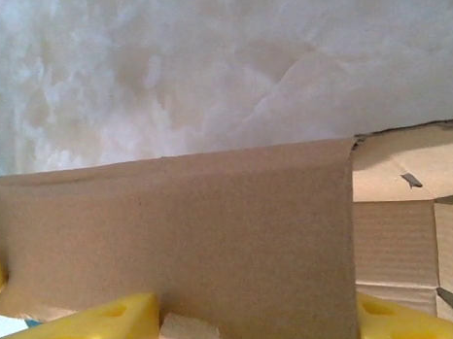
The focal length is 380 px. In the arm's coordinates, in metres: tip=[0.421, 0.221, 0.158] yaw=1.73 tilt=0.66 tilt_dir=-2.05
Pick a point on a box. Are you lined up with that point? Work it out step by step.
Box: pixel (243, 239)
Spot straight below the gripper: (244, 310)
Error right in the image ≈ 0.005 m
Error up in the image ≈ 0.020 m
Image right, in the arm's axes = (cos(yaw), sin(yaw)) = (cos(1.73), sin(1.73)) = (-0.159, 0.987)
Image up, in the arm's axes = (-sin(yaw), cos(yaw)) = (-0.987, -0.159)
Move = error right * image right + error up * image up = 0.005 * (-0.159, 0.987) + 0.020 * (-0.987, -0.159) = (-0.021, 0.002) m
Goal = tip + move = (0.421, 0.221) + (-0.021, 0.002) = (0.400, 0.223) m
Length of the move = sqrt((-0.021)^2 + 0.002^2) = 0.021 m
Lined up (within 0.02 m)? 0.021 >= 0.02, so no
